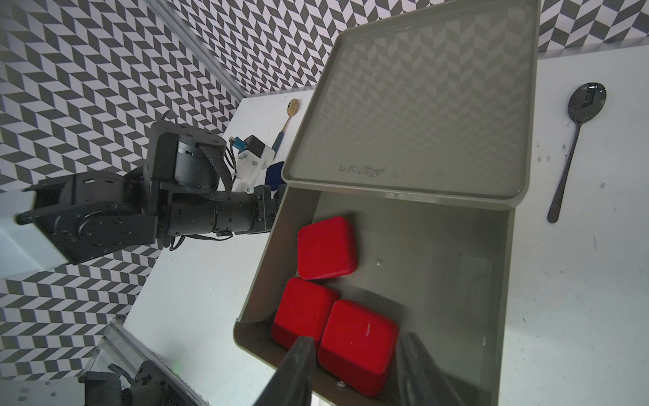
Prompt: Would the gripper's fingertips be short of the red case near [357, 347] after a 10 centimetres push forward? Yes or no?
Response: no

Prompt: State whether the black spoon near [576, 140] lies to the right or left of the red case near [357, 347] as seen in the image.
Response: right

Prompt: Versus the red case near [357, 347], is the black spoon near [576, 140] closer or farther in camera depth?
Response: farther

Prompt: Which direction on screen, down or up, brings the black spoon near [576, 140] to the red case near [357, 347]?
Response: down

